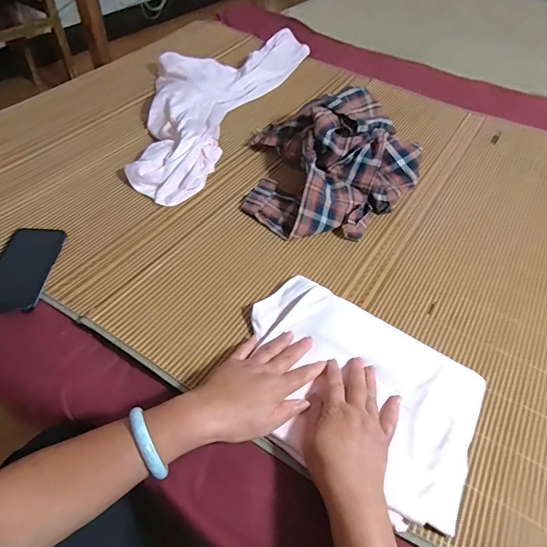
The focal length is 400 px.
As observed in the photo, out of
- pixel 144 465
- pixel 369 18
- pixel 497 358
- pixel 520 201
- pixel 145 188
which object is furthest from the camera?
pixel 369 18

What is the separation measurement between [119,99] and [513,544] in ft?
3.394

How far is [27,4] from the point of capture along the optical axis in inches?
59.28

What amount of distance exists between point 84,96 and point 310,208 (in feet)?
2.050

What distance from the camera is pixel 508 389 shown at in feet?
1.697

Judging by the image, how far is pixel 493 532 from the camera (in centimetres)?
39.9

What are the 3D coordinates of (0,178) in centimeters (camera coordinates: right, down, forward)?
(-48.6, -16.8, 70.7)

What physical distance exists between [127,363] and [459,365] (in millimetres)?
430

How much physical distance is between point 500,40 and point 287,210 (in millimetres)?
1376

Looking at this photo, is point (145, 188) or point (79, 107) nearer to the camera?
point (145, 188)

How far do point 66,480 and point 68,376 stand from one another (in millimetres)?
170

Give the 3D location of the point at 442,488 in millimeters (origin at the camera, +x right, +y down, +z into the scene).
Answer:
(180, 228, 412)

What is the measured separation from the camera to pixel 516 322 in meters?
0.602

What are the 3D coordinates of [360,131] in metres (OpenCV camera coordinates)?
(0.154, -0.251, 0.732)

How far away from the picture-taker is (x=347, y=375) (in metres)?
0.481

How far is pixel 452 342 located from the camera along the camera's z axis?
0.557 meters

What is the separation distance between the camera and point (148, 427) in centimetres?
37.8

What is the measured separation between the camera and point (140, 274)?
0.601 m

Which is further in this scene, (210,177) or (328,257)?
(210,177)

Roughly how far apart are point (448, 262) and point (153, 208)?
510mm

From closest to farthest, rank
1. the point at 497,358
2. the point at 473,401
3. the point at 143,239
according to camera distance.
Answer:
the point at 473,401
the point at 497,358
the point at 143,239

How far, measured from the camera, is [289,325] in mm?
530
